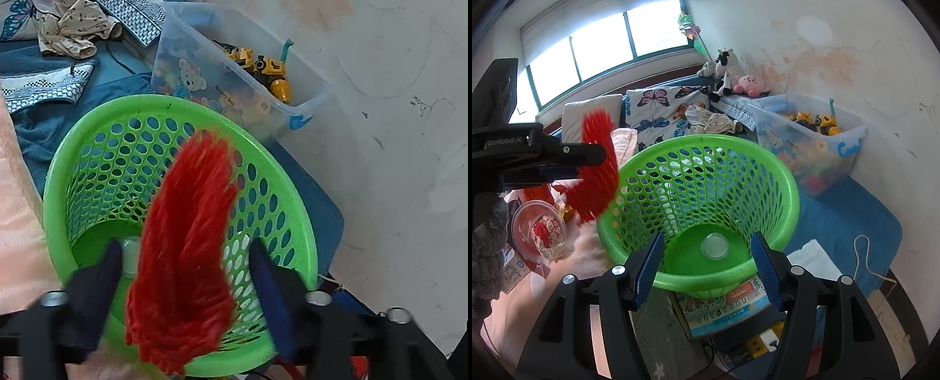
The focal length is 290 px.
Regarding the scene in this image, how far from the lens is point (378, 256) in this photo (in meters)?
0.89

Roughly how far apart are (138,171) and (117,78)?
20.19 inches

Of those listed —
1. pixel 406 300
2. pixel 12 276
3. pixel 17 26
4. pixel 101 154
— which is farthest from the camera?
pixel 406 300

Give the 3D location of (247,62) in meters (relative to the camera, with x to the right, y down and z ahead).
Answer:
(0.041, -0.295, 0.628)

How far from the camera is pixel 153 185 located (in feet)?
1.25

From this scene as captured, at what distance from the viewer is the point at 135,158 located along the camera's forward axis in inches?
12.91

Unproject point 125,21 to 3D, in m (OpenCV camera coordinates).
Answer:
(-0.326, -0.533, 0.756)

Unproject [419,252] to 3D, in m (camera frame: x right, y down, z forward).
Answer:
(0.620, 0.210, 0.796)

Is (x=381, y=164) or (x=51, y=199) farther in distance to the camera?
(x=381, y=164)

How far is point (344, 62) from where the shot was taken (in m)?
0.71

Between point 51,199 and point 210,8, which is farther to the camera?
point 210,8

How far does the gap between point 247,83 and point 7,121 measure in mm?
448

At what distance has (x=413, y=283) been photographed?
84.7 cm

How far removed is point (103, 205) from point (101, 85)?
46.6 centimetres

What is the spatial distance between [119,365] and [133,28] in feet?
2.91

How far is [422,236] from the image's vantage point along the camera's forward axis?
775 millimetres

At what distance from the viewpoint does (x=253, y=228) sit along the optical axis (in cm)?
36.6

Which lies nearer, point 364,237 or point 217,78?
point 217,78

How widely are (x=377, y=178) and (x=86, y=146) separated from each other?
2.636ft

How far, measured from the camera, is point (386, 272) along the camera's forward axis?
895 millimetres

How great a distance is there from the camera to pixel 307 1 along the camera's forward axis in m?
0.68

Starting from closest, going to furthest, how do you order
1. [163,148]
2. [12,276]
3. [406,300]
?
[12,276]
[163,148]
[406,300]

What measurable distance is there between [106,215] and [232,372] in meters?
0.31
